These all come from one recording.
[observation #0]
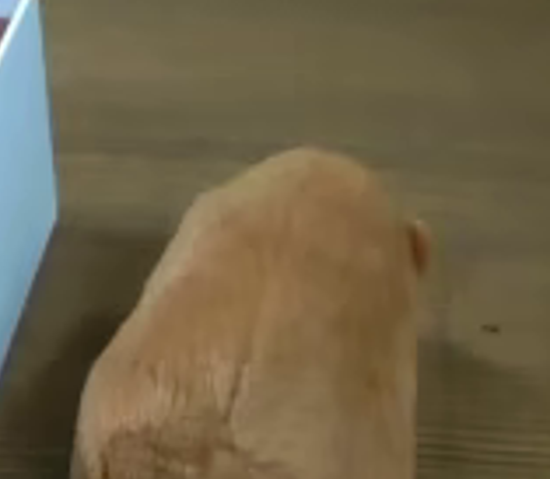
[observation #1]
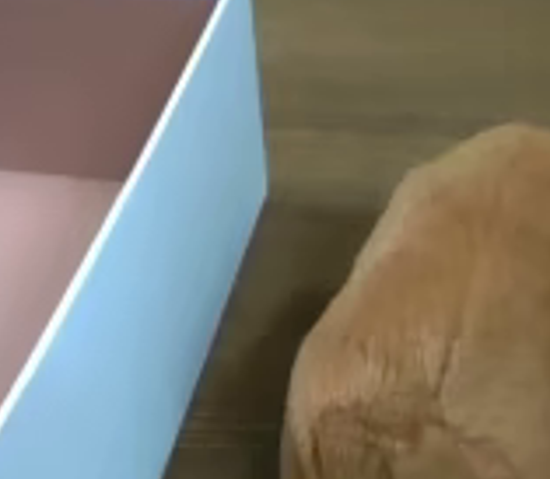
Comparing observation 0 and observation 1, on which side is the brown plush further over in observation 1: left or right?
right
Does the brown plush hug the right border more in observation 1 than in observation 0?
yes
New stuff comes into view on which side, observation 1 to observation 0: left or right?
right
